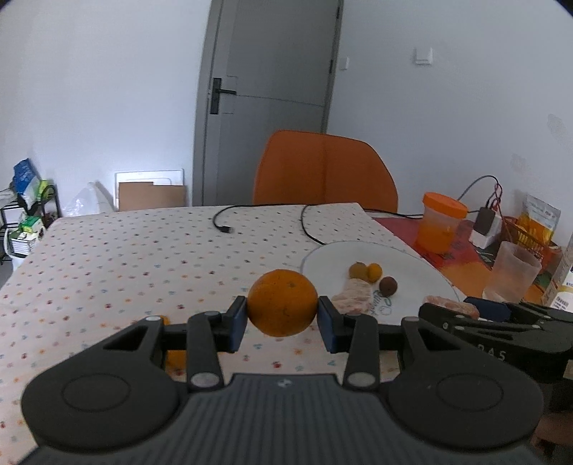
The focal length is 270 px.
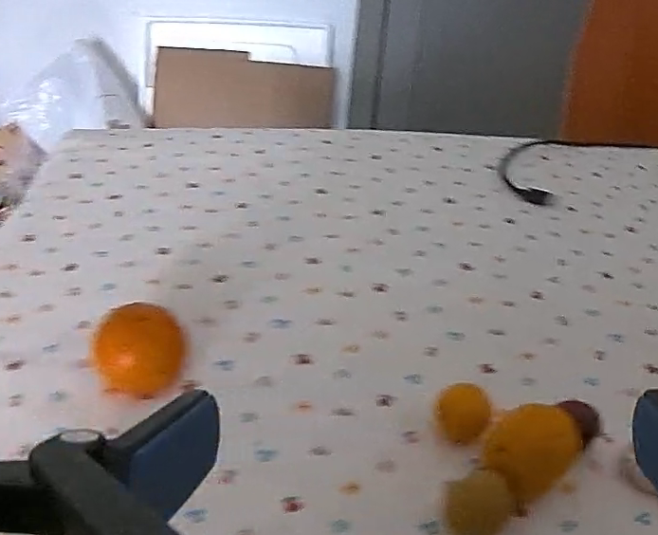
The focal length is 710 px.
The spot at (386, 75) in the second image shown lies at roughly 174 centimeters from the camera.
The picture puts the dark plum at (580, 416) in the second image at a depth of 28 centimeters.
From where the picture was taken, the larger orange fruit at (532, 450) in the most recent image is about 25 centimeters away.
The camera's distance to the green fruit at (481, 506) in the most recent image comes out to 24 centimeters.
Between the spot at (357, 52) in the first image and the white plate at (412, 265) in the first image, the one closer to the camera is the white plate at (412, 265) in the first image.
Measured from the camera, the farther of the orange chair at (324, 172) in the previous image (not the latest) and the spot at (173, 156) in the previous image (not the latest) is the spot at (173, 156) in the previous image (not the latest).
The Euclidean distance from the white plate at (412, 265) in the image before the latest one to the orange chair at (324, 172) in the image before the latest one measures 52 centimeters.
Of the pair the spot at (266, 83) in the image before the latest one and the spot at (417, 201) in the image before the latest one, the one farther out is the spot at (266, 83) in the image before the latest one.
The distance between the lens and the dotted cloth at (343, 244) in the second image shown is 43 centimeters.
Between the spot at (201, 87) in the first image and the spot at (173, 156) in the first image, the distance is 46 centimeters.
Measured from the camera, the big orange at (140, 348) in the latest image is 30 centimeters away.
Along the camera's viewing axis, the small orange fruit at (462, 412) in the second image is 29 centimeters out.
